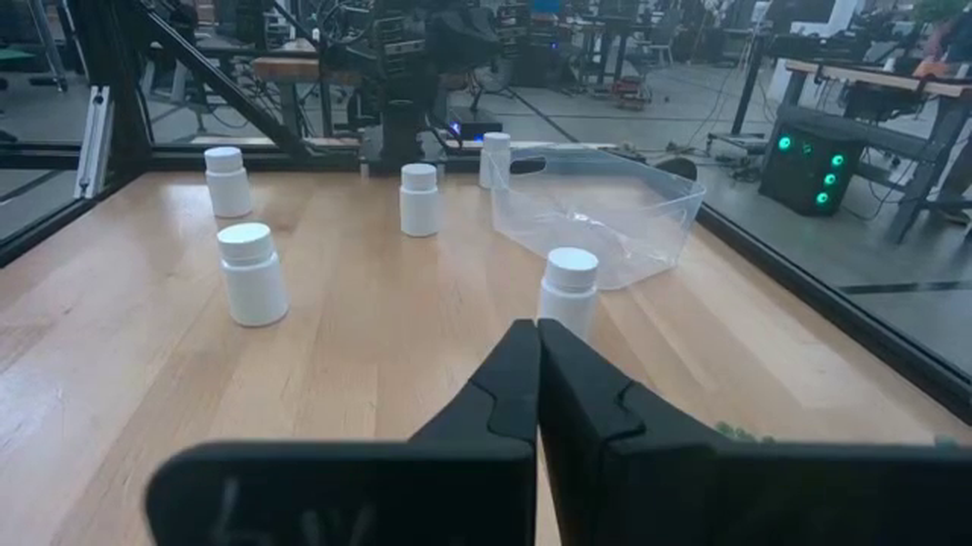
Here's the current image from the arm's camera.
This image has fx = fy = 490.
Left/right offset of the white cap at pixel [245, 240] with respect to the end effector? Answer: Roughly 177 millimeters to the left.
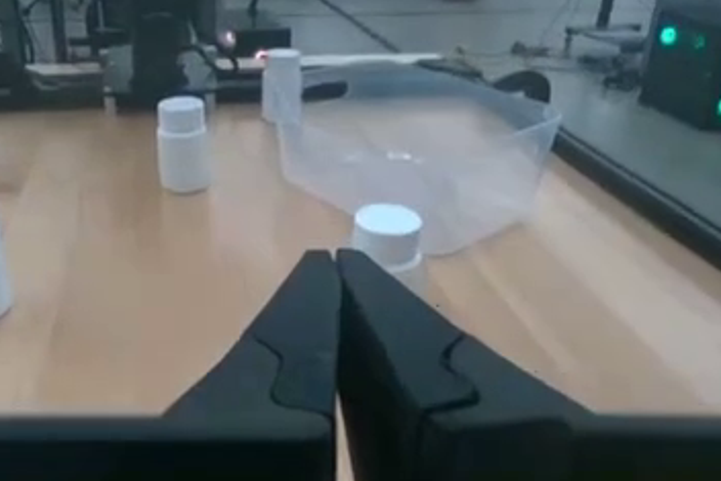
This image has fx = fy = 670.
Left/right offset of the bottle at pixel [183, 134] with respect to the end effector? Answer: Roughly 78 millimeters to the left.
